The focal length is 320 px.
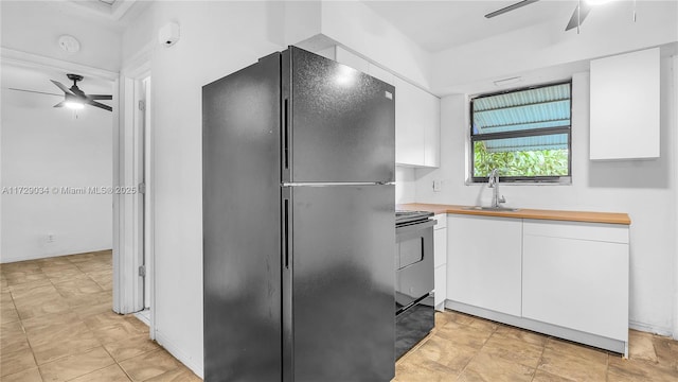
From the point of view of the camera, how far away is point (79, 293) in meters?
3.39

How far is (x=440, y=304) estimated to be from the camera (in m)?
2.86

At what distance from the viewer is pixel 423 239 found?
241cm

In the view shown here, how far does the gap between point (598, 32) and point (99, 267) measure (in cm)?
606

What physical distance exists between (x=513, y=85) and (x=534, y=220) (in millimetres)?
1450

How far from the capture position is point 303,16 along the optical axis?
2033 mm

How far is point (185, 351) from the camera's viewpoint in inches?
79.4

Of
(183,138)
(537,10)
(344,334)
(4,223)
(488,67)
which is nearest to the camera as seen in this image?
(344,334)

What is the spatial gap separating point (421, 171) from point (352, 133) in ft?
8.00

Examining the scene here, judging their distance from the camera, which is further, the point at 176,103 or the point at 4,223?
the point at 4,223

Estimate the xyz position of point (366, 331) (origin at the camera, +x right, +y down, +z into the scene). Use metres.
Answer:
(0.13, 0.68, 1.55)

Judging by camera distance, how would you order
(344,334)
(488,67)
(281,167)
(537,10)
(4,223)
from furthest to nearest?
(4,223)
(488,67)
(537,10)
(344,334)
(281,167)

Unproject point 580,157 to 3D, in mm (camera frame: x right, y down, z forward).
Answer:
(2123, -294, 2838)

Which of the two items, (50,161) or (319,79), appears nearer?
(319,79)

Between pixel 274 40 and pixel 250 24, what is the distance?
0.19 m

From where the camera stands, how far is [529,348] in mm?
2254

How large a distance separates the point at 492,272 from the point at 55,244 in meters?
6.21

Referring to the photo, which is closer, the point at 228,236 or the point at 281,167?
the point at 281,167

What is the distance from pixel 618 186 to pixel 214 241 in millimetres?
3087

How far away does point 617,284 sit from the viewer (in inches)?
84.4

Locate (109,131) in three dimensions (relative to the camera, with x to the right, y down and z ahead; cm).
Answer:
(-401, -105, 563)

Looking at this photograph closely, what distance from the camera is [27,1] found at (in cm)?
227

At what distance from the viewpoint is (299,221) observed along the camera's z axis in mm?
1223
